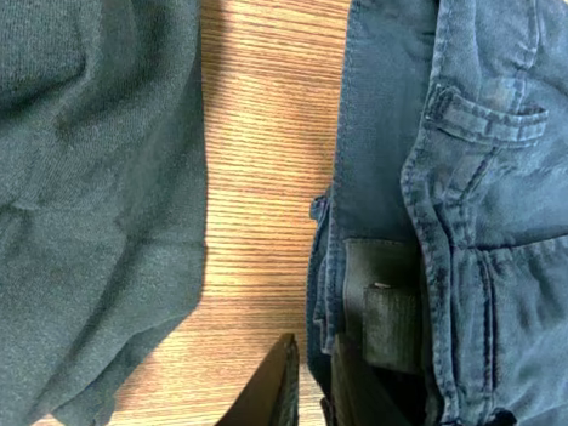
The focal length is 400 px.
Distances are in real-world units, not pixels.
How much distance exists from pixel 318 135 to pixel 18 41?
116mm

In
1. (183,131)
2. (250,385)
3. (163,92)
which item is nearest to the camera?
(250,385)

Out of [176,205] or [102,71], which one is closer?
[102,71]

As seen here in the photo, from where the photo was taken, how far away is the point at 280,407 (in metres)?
0.067

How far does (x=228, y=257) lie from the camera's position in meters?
0.187

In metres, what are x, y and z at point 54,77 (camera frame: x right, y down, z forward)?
(-0.059, -0.035, 0.106)

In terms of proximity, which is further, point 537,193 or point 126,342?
point 537,193

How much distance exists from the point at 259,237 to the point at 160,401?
3.66 inches

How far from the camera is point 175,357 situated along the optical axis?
19.2 cm

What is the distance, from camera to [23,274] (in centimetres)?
13.5

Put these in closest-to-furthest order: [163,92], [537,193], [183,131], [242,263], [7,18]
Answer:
[7,18] → [163,92] → [183,131] → [242,263] → [537,193]

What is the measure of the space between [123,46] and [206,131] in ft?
0.195

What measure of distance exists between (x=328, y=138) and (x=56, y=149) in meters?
0.112

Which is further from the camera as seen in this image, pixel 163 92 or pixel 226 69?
pixel 226 69

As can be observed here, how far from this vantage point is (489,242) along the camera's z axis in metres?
0.213

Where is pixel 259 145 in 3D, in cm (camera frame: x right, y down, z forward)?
(-1.1, -3.1, 17.9)

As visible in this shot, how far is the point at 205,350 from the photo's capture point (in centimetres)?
19.4

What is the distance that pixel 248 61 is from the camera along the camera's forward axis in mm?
171

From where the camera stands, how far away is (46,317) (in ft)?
0.459

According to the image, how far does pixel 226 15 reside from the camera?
0.544 feet

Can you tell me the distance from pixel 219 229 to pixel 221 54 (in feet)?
0.251

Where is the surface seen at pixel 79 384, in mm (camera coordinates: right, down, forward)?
(-77, 65, 156)
